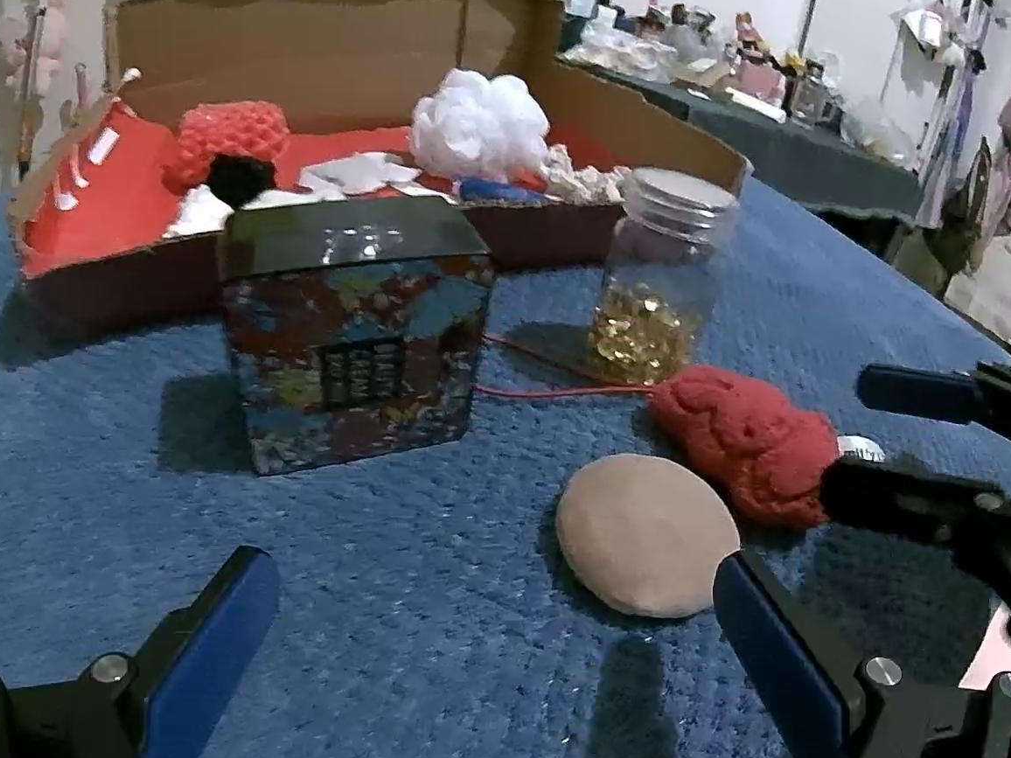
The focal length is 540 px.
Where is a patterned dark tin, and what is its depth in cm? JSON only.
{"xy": [354, 334], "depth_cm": 12.9}
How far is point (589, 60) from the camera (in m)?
0.961
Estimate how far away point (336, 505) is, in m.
0.144
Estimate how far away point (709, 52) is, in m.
1.054
